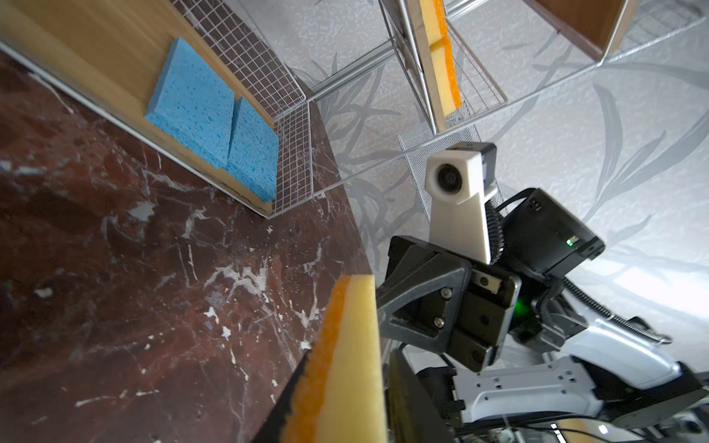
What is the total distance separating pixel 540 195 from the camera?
0.22 m

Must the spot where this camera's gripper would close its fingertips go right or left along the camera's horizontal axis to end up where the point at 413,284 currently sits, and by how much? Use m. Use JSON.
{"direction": "right", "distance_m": 0.040}

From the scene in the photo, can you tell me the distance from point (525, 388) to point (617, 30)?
0.43 metres

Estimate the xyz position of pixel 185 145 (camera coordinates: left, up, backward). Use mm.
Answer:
(167, 70, -247)

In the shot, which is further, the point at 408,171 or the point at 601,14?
the point at 408,171

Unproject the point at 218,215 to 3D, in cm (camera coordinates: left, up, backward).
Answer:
(15.1, 0.6, -27.7)

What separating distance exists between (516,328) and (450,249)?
0.396 ft

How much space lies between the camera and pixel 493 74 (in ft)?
2.25

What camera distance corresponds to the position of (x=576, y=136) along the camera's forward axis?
24.98 inches

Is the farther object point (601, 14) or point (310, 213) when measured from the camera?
point (310, 213)

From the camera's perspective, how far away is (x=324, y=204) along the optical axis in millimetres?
567

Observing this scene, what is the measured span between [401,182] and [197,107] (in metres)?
0.60

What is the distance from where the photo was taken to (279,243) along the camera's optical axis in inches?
14.33

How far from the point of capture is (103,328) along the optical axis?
0.16m

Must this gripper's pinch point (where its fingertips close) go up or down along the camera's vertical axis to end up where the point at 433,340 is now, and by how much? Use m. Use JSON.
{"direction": "down", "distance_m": 0.029}

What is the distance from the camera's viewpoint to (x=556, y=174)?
25.56 inches

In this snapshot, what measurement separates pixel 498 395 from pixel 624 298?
50.0 cm

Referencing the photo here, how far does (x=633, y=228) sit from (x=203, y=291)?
2.968 ft

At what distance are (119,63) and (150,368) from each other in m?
0.23

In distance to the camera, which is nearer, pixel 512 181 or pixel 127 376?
pixel 127 376

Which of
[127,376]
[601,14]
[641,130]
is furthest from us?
[641,130]

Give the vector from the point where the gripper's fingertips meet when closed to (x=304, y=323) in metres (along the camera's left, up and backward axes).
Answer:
(0.069, -0.086, -0.261)

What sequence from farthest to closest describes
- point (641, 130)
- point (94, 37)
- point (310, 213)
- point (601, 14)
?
1. point (641, 130)
2. point (310, 213)
3. point (601, 14)
4. point (94, 37)

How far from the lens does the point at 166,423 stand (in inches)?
6.89

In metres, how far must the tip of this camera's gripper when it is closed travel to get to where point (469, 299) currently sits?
0.12

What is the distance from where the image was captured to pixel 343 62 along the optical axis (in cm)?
75.8

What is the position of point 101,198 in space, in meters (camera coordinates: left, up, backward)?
(0.185, 0.015, -0.183)
